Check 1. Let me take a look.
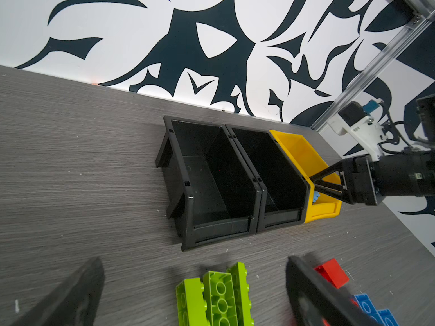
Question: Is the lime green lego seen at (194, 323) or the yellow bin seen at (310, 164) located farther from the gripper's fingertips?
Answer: yellow bin

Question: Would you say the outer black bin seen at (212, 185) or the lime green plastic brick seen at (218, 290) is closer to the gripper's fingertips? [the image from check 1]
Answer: lime green plastic brick

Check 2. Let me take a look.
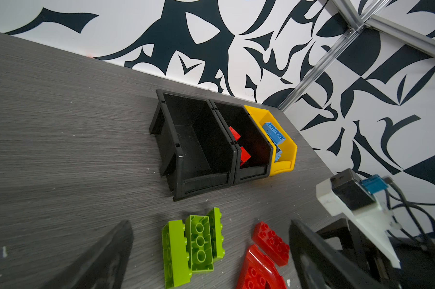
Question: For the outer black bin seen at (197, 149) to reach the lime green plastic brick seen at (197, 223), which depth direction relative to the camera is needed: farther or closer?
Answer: closer

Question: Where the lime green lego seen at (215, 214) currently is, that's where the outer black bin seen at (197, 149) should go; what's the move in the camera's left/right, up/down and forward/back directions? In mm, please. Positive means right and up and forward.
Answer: (+34, -87, -114)

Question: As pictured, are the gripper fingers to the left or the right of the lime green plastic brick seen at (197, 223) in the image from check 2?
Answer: right

